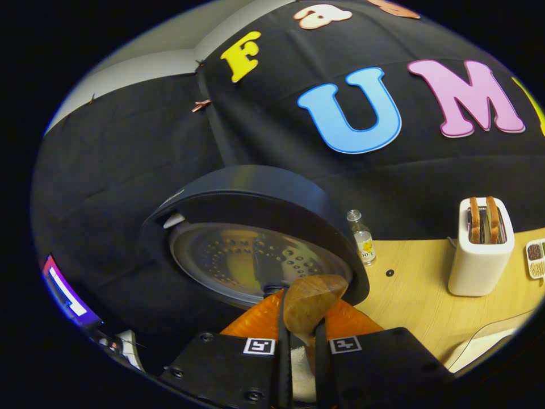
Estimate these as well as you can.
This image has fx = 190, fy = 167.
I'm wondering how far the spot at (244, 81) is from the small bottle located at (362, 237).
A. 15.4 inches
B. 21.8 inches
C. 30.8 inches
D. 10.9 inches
C
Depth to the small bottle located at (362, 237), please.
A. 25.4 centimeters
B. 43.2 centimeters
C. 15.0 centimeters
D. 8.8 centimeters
B
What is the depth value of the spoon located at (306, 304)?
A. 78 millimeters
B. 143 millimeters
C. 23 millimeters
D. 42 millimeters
A
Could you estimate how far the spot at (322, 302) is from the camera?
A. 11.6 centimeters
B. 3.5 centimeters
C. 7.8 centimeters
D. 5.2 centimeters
C
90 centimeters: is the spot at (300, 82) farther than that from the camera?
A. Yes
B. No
B
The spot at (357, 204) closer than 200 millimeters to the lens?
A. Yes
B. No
B
